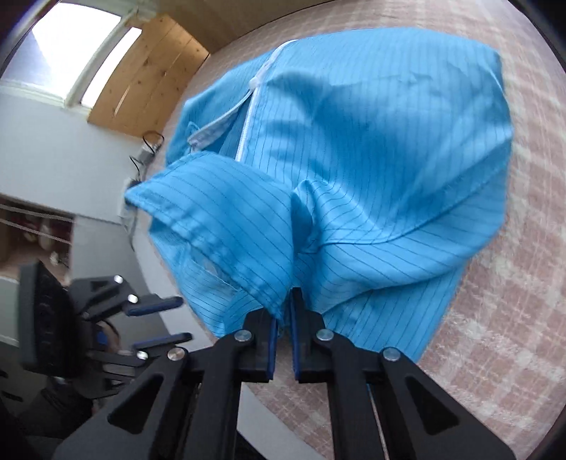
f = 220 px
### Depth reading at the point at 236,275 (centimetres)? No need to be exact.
It's 9 centimetres away.

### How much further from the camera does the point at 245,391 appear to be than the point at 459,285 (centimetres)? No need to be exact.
Just about 8 centimetres.

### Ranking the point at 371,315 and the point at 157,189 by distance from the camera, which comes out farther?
The point at 371,315, it's more distant.

